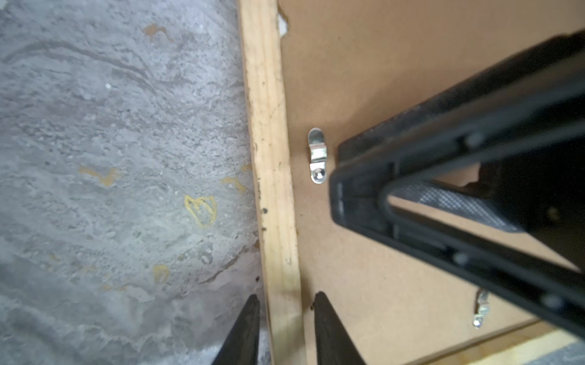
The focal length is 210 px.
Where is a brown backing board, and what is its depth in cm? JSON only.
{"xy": [395, 79], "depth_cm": 10.4}
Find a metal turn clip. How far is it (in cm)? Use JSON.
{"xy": [317, 156], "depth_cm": 9.4}
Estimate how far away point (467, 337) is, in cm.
13.4
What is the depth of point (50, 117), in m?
0.083
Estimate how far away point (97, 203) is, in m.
0.088
